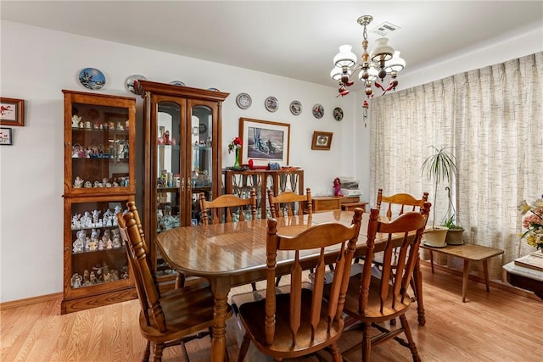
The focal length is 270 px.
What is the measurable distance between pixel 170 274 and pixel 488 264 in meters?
3.37

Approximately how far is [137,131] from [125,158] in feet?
1.31

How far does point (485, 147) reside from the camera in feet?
9.61

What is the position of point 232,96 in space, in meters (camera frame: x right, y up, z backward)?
(-0.50, 1.09, -3.50)

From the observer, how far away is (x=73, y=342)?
1.97 meters

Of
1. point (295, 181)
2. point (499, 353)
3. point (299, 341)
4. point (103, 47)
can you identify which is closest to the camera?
point (299, 341)

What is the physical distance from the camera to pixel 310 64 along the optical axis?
3.36m

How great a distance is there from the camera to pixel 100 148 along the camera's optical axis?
8.66 ft

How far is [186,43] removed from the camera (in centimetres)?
284

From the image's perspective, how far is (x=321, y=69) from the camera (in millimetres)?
3566

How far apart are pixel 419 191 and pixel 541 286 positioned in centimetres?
247

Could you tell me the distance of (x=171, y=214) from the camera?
2.90m

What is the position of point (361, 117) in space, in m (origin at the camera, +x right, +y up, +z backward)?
(1.48, 1.05, -4.50)

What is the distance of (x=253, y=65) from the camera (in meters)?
3.44

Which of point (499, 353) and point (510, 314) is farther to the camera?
point (510, 314)

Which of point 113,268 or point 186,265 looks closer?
point 186,265

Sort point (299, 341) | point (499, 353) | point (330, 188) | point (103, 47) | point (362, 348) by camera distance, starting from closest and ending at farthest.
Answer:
point (299, 341)
point (362, 348)
point (499, 353)
point (103, 47)
point (330, 188)

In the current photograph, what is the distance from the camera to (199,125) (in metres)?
3.01

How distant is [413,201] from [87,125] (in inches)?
122

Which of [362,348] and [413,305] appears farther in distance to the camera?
[413,305]

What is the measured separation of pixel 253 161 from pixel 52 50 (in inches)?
92.0

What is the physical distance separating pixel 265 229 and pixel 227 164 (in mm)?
1670

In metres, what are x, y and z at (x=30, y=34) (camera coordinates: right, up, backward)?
(-2.19, 1.34, -2.49)
